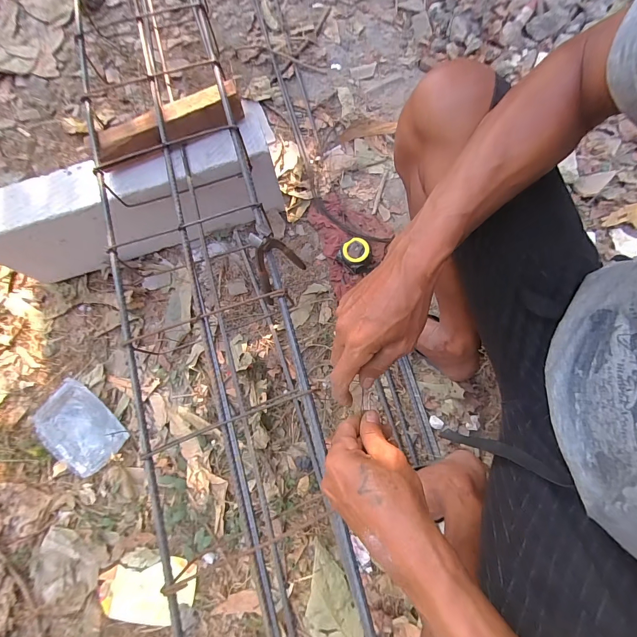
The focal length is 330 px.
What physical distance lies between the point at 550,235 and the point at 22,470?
1.016 meters

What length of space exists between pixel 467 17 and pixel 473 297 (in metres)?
0.840

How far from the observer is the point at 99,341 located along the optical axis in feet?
2.434

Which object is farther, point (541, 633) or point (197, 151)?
point (197, 151)

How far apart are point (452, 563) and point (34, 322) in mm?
907

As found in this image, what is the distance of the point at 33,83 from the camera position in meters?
0.835

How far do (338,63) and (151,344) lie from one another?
2.858ft

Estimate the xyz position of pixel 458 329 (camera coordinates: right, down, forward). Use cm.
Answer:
(24.2, 2.0, 57.1)

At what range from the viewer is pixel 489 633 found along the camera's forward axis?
0.218 metres

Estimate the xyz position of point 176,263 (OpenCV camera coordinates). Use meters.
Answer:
(-0.333, -0.128, 0.775)

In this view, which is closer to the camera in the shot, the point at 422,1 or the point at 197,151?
the point at 197,151

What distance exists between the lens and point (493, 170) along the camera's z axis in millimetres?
306

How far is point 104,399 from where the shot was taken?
0.719 meters

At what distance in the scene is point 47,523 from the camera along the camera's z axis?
65.8cm

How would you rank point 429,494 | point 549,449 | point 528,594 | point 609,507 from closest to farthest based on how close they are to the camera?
point 609,507
point 528,594
point 549,449
point 429,494

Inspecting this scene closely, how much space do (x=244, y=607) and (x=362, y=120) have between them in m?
1.041

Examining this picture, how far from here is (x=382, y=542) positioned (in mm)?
258

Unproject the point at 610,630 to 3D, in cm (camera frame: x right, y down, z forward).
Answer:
(24.6, 26.2, 27.9)

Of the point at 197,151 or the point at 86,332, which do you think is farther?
the point at 86,332

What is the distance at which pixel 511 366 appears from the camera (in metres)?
0.444

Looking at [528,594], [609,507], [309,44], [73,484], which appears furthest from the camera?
[309,44]

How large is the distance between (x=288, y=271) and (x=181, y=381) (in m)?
0.338

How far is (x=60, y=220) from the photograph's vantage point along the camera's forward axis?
0.596m
